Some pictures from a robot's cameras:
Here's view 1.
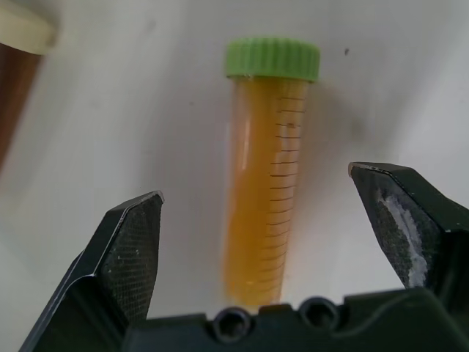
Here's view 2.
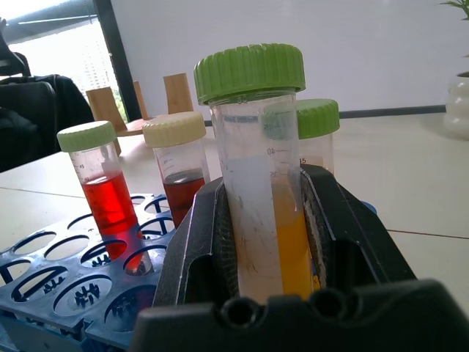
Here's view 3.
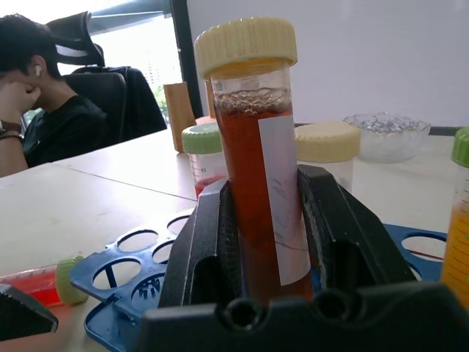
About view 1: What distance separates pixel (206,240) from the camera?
13.1 cm

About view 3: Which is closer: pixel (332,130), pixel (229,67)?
pixel (229,67)

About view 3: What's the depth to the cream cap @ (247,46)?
7.6 cm

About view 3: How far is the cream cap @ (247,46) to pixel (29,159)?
96.9 cm

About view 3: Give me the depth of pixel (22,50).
83.0 cm

